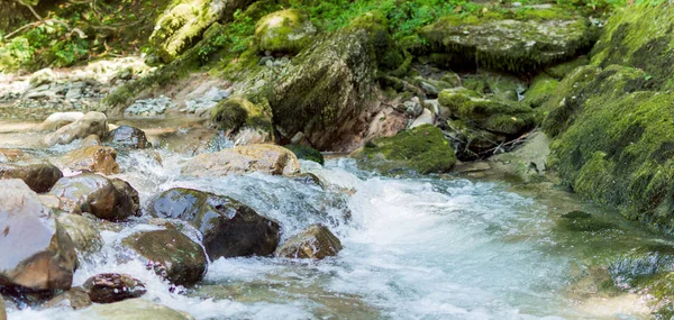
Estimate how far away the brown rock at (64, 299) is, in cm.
365.4
